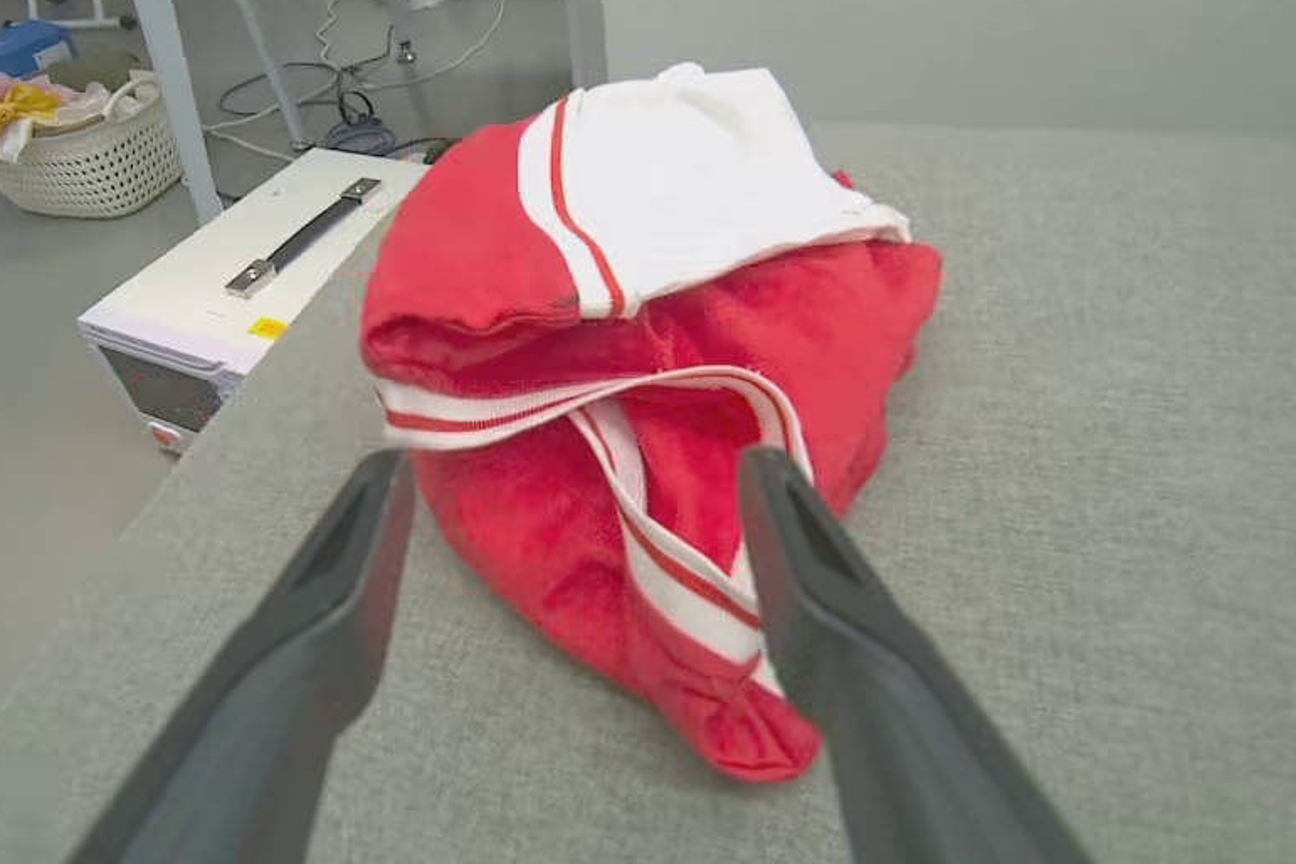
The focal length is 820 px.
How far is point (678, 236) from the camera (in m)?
0.225
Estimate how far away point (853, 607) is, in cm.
7.6
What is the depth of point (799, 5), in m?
0.582
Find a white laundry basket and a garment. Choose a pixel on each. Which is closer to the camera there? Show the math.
White laundry basket: at (91, 172), depth ≈ 114.3 cm
Garment: at (651, 298), depth ≈ 20.6 cm
Comparison: 20.6 < 114.3
Closer to the camera: garment
